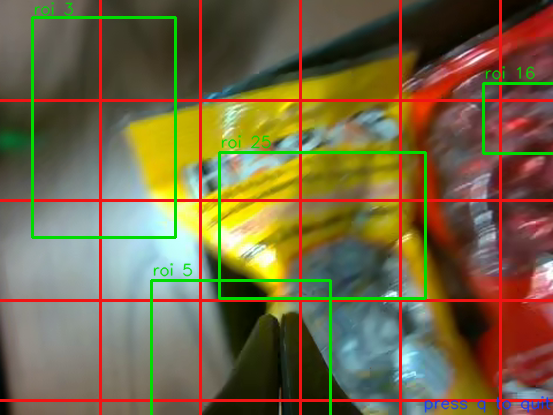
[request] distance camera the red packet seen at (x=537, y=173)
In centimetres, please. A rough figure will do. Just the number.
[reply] 13
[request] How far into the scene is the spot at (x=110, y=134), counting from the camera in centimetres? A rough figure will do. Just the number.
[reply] 27
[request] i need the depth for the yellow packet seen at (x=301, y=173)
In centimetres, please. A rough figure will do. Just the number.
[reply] 15
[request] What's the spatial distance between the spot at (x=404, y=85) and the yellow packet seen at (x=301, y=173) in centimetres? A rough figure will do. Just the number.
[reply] 6
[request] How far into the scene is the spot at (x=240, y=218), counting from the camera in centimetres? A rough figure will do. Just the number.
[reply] 15
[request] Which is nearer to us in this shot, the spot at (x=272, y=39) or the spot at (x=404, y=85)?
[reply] spot at (x=404, y=85)
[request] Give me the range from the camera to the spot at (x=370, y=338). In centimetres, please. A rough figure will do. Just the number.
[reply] 14
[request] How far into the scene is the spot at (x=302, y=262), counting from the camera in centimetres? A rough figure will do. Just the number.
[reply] 14
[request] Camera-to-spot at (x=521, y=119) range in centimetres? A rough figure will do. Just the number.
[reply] 13
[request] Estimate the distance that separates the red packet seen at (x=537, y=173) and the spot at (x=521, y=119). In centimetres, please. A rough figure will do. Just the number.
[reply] 2
